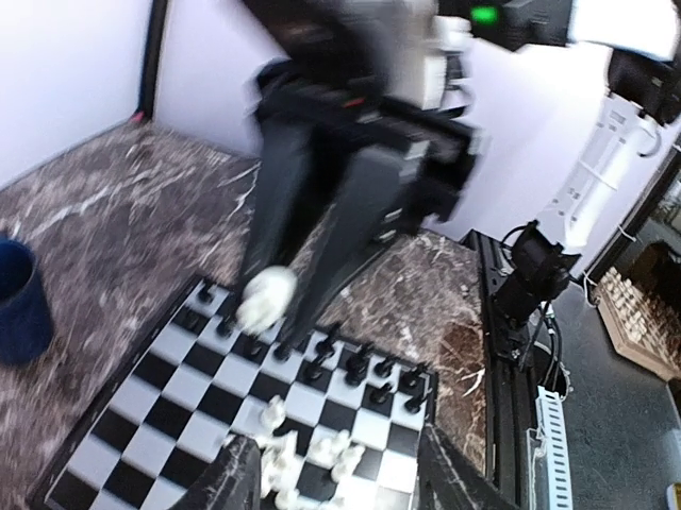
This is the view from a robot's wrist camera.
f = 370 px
Of the point at 438,165 and the point at 55,191, the camera is closer to the point at 438,165.
The straight-line distance between the point at 562,495 and the point at 102,107 is 91.8 centimetres.
The point at 209,372 lies at roughly 28.8 centimetres from the camera.
